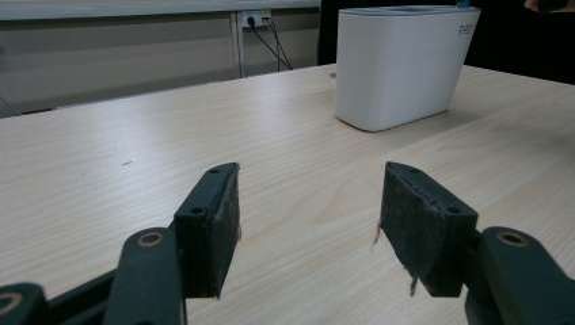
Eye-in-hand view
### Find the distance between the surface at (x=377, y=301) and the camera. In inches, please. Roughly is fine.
~6 inches

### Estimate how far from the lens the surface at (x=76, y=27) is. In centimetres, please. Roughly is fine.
~113 centimetres

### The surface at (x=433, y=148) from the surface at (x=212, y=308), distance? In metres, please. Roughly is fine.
~0.24 metres

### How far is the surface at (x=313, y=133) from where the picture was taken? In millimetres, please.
~307 millimetres

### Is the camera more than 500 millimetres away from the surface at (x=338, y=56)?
No

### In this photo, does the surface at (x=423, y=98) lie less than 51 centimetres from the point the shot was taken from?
Yes

